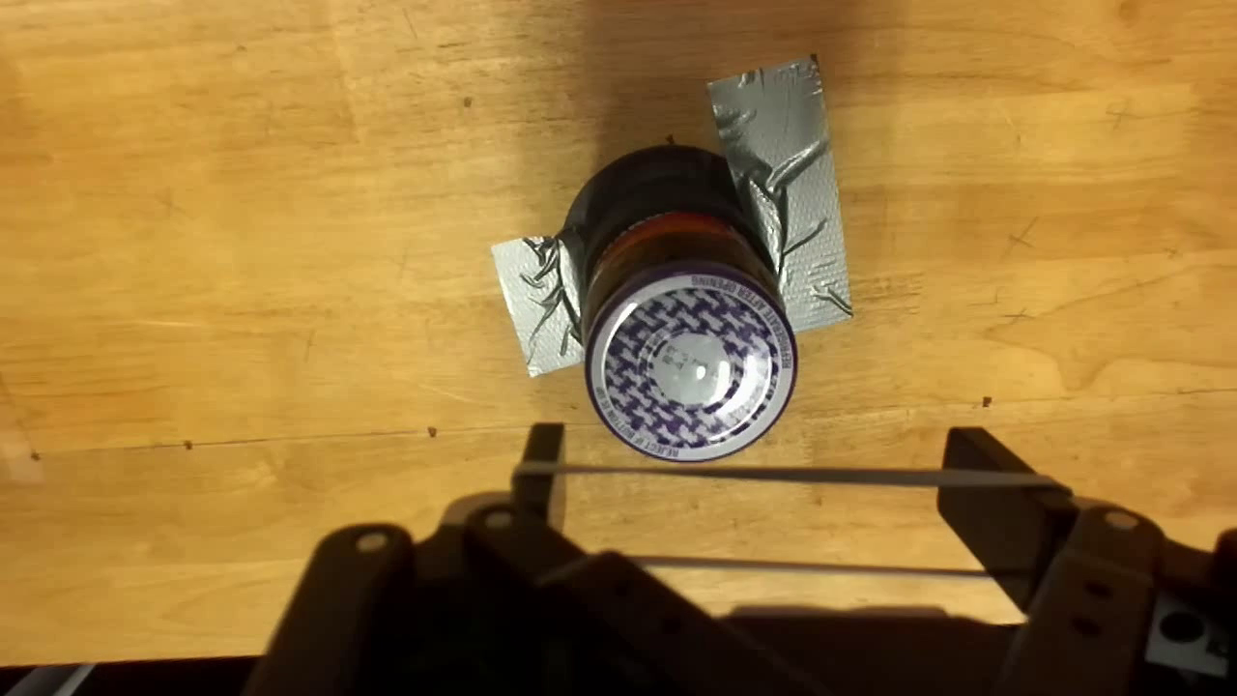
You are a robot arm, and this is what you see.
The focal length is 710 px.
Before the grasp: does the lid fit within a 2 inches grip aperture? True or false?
false

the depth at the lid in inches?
roughly 8.3 inches

